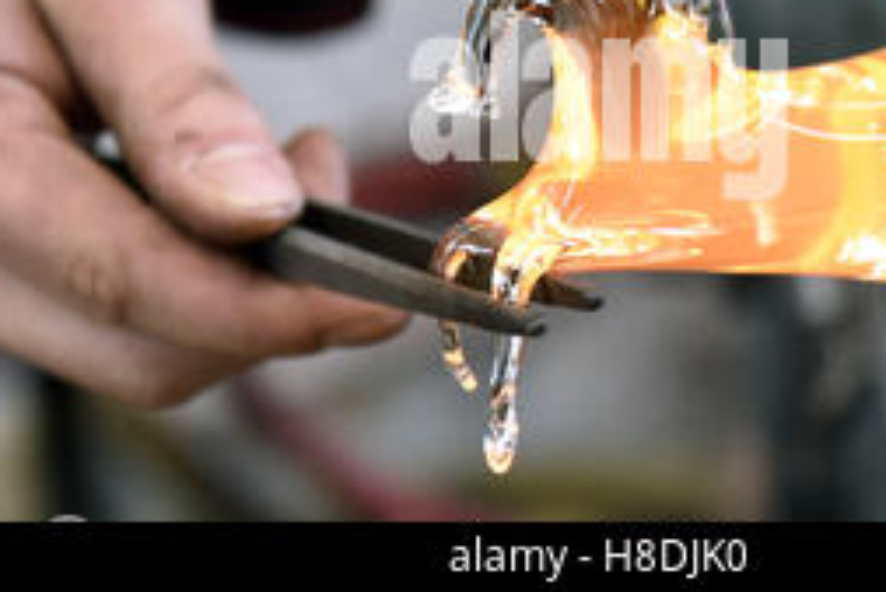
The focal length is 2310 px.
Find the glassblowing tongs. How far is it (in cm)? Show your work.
Location: (390, 267)
Opposite edges: (99, 159), (593, 310)
Apparent size = sqrt((593 - 99)^2 + (310 - 159)^2) = 517 px
Actual size: about 10.1 cm
Distance from the camera = focal length * actual size / apparent size = 2310 * 10.1 / 517 = 45.1 cm
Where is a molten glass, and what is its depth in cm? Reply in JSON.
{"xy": [800, 134], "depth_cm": 40.9}
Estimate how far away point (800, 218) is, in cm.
40.3
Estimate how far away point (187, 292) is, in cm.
47.6
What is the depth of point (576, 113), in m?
0.42
